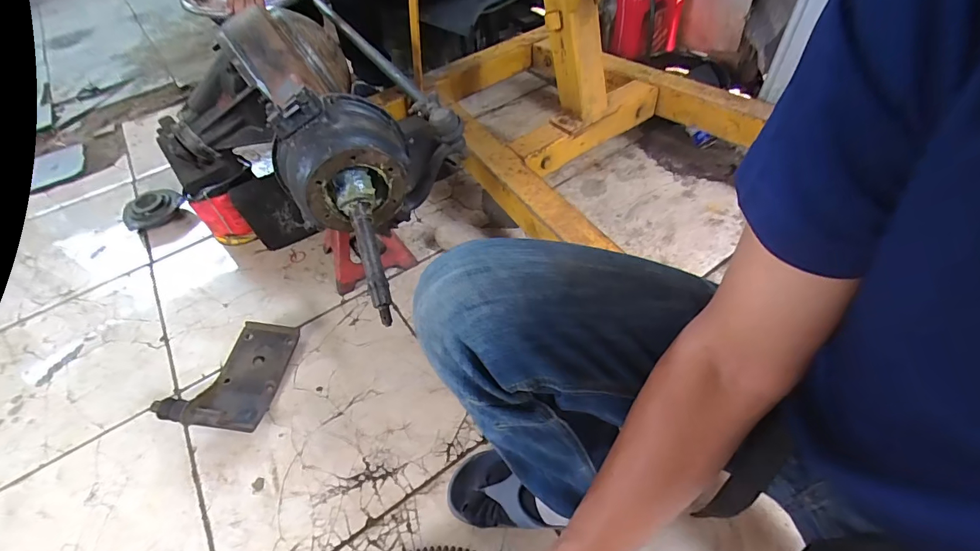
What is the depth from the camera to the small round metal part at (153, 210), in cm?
109.0
